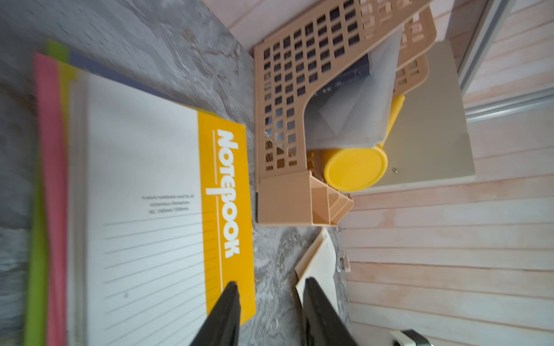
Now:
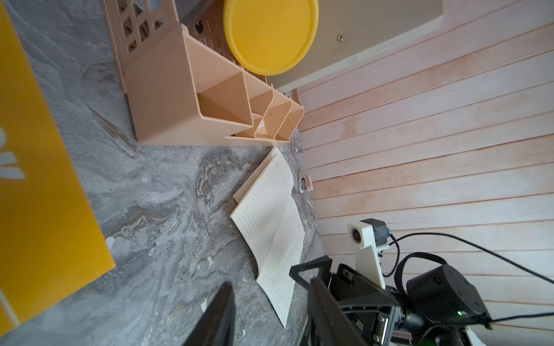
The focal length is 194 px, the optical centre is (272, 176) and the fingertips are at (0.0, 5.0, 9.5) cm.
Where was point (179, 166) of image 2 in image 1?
[271, 241]
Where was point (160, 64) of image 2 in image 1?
[288, 186]
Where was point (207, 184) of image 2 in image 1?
[282, 256]
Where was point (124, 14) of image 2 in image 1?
[269, 150]
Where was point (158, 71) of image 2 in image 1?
[286, 189]
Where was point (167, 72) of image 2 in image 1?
[293, 192]
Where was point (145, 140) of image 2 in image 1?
[262, 223]
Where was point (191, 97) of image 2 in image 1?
[308, 212]
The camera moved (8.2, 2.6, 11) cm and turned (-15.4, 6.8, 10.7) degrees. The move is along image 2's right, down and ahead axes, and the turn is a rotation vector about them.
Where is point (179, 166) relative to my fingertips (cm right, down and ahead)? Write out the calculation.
Match in image 1: (271, 241)
Lens distortion: small
With the camera's turn undone = (271, 241) rotated by (15.4, -6.8, -10.7) degrees = (255, 188)
Shift in x = 255 - 179 = 76 px
Pixels from centre = 255 - 272 = -17 px
Depth = (focal length × move right - pixels from centre × move ahead) / shift = (194 × 8.2 - (-17) × 11) / 76 = (1590.8 - (-187)) / 76 = 1777.8 / 76 = 23.4 cm
Right of the camera ≈ -11.1 cm
Down from the camera ≈ -1.1 cm
Offset = (right, down, depth) - fingertips = (-11.1, -1.1, 23.4) - (0.0, 5.0, 9.5) = (-11.1, -6.1, 13.9) cm
Is that point where the fingertips would close? no
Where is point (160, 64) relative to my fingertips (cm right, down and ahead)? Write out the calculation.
Match in image 1: (288, 186)
Lens distortion: small
With the camera's turn undone = (288, 186) rotated by (15.4, -6.8, -10.7) degrees = (262, 132)
Shift in x = 262 - 160 = 102 px
Pixels from centre = 262 - 272 = -10 px
Depth = (focal length × move right - pixels from centre × move ahead) / shift = (194 × 8.2 - (-10) × 11) / 102 = (1590.8 - (-110)) / 102 = 1700.8 / 102 = 16.7 cm
Right of the camera ≈ -9.6 cm
Down from the camera ≈ -9.1 cm
Offset = (right, down, depth) - fingertips = (-9.6, -9.1, 16.7) - (0.0, 5.0, 9.5) = (-9.6, -14.1, 7.2) cm
Is that point where the fingertips would close? no
